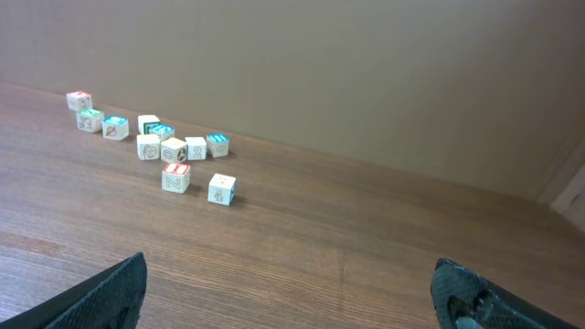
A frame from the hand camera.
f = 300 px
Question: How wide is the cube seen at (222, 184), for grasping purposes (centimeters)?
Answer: approx. 3.4cm

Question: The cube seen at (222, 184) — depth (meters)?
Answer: approx. 0.398m

